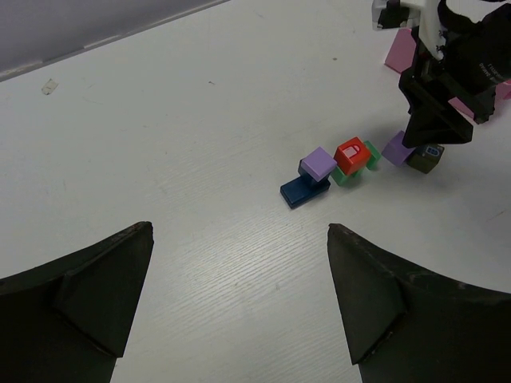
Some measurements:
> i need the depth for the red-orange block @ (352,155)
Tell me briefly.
0.367 metres or so.
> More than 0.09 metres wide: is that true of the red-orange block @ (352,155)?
No
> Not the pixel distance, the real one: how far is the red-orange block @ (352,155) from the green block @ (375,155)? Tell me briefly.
approx 0.055 metres
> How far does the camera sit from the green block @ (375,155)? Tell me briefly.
0.402 metres.
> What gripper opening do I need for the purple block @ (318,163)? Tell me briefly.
Roughly 0.032 metres.
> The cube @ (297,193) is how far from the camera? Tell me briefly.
0.400 metres, roughly.
